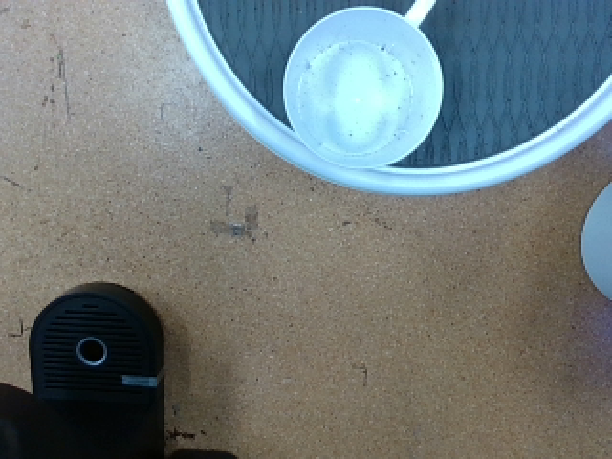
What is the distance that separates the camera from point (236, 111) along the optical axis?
341 mm

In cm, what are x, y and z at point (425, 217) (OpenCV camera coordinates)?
(10.2, -1.1, 54.4)

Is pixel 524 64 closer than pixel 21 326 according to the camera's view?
Yes

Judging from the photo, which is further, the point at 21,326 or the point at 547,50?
the point at 21,326

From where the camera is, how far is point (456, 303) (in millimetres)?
561

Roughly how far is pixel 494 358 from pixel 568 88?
311 millimetres

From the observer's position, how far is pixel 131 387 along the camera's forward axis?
21.94 inches

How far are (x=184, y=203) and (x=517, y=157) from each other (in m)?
0.32

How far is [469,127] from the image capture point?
1.145ft

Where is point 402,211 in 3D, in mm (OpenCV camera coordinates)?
(81, -16, 543)

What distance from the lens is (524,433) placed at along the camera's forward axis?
0.59 m

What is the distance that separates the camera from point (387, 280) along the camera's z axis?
1.831 feet

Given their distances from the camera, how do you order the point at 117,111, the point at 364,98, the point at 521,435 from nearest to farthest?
1. the point at 364,98
2. the point at 117,111
3. the point at 521,435

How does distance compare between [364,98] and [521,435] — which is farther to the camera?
[521,435]

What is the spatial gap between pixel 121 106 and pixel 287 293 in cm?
23.0

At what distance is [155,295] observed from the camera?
56.8cm

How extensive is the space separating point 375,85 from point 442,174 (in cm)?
7.1

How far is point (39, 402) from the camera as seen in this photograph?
377mm

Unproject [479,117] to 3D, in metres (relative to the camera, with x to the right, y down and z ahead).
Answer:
(0.097, -0.066, 0.348)

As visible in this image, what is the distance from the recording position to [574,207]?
53.8 cm

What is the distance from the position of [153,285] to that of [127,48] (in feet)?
0.72

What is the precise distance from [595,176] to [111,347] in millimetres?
469

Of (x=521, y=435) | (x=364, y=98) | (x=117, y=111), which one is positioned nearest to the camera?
(x=364, y=98)
